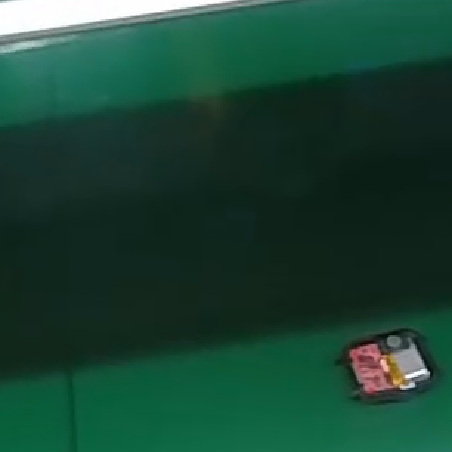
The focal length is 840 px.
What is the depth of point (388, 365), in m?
0.430
